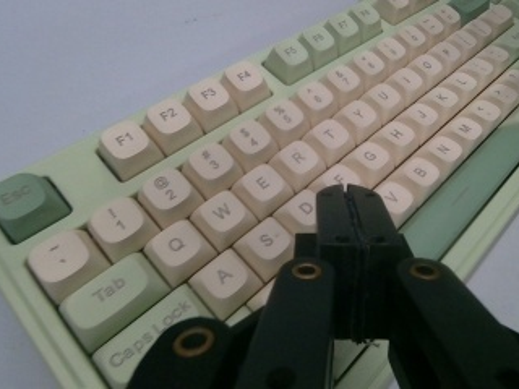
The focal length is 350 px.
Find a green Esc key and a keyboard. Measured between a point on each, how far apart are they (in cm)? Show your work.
Green Esc key: pixel (28, 206), depth ≈ 11.3 cm
Keyboard: pixel (416, 101), depth ≈ 17.8 cm
Difference in the image plane ≈ 15.4 cm
Depth difference = 17.8 - 11.3 = 6.5 cm
Distance = √(difference in the image plane² + depth difference²) = √(15.4² + 6.5²) = 16.7 cm
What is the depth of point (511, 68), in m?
0.20
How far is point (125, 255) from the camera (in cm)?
11.6
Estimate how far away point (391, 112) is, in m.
0.17
